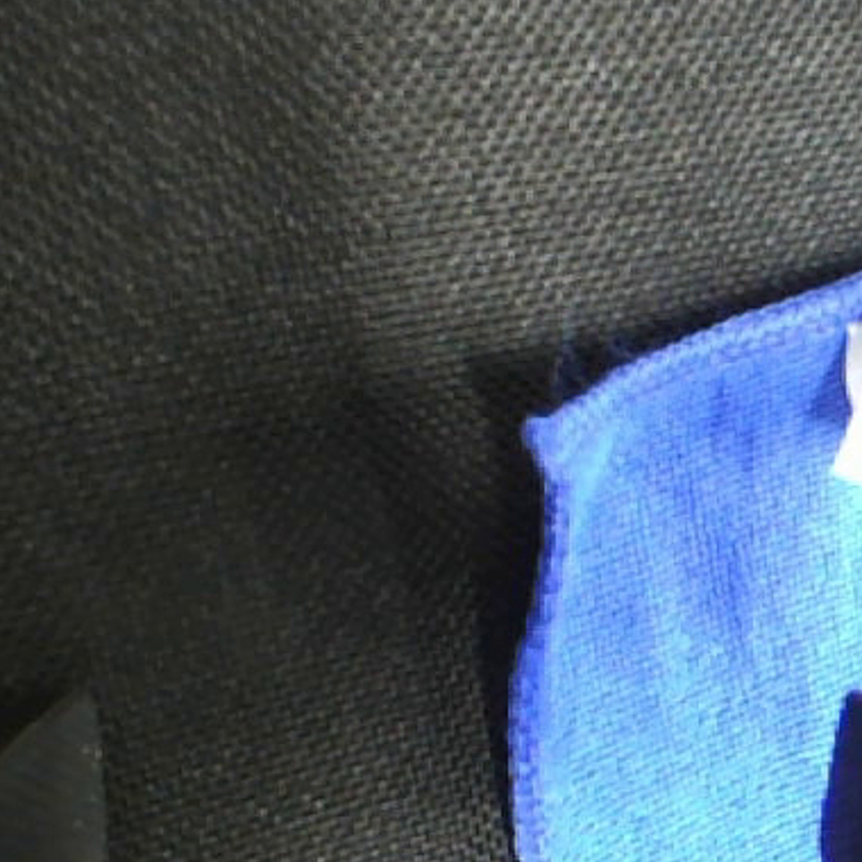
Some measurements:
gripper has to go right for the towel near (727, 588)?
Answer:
yes
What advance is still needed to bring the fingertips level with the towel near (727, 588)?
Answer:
33mm
